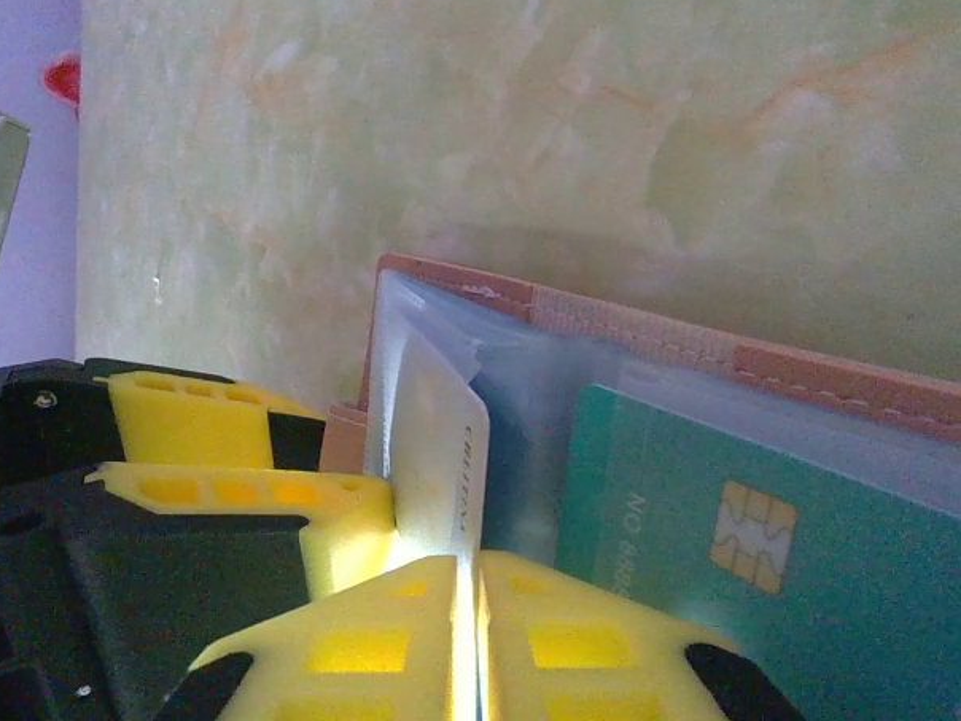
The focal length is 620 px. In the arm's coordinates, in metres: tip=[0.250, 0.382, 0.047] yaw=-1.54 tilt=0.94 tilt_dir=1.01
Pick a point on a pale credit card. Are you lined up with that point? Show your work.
Pale credit card: at (444, 443)
Where the gripper would land if lowered straight down: (525, 563)
Gap right in the image ≈ -0.015 m
Gap up in the image ≈ 0.018 m
Image right, in the arm's axes = (cos(yaw), sin(yaw)) = (cos(-1.54), sin(-1.54)) = (0.031, -1.000)
Image up, in the arm's axes = (-sin(yaw), cos(yaw)) = (1.000, 0.031)
Move = gap right × image right + gap up × image up = -0.015 × (0.031, -1.000) + 0.018 × (1.000, 0.031) = (0.018, 0.016) m
New position = tip + move = (0.250, 0.382) + (0.018, 0.016) = (0.268, 0.398) m
Length of the move = √(0.018² + 0.016²) = 0.024 m
Lined up (within 0.02 m)? 0.024 ≥ 0.02, so no
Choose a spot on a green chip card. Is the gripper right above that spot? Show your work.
Green chip card: at (707, 546)
Where the gripper would land if lowered straight down: (525, 563)
Gap right in the image ≈ 0.031 m
Gap up in the image ≈ 0.009 m
Image right, in the arm's axes = (cos(yaw), sin(yaw)) = (cos(-1.54), sin(-1.54)) = (0.031, -1.000)
Image up, in the arm's axes = (-sin(yaw), cos(yaw)) = (1.000, 0.031)
Move = gap right × image right + gap up × image up = 0.031 × (0.031, -1.000) + 0.009 × (1.000, 0.031) = (0.010, -0.031) m
New position = tip + move = (0.250, 0.382) + (0.010, -0.031) = (0.260, 0.351) m
Length of the move = √(0.010² + (-0.031)²) = 0.033 m
Lined up (within 0.02 m)? 0.033 ≥ 0.02, so no
